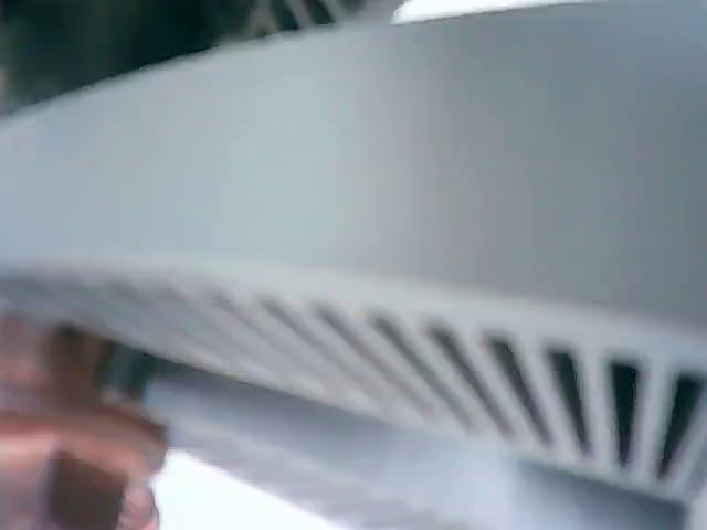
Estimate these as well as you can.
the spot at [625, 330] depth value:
8.1 cm.
